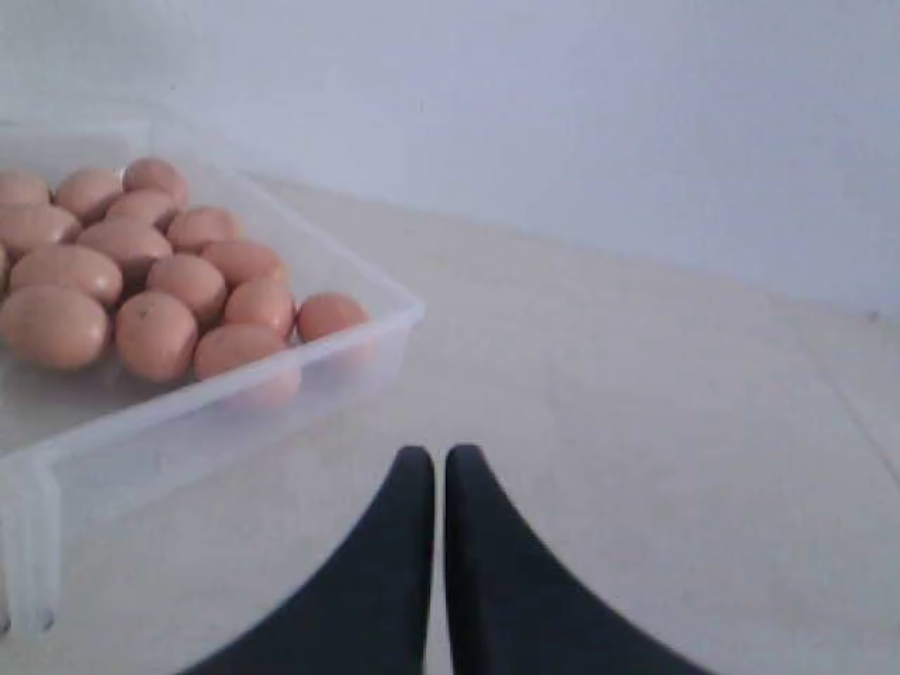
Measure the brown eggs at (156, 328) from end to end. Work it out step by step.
True span ≈ 5.0 cm
Edge pixels: (156, 291), (156, 381)
Apparent span = 381 - 291 = 90 px
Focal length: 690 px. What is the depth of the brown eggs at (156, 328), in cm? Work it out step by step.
Depth = focal length · true span / apparent span = 690 · 5.0 / 90 = 38.3 cm
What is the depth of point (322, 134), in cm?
63.6
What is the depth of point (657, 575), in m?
0.373
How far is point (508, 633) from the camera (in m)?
0.067
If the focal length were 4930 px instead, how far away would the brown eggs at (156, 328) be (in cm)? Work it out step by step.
Depth = focal length · true span / apparent span = 4930 · 5.0 / 90 = 273.9 cm
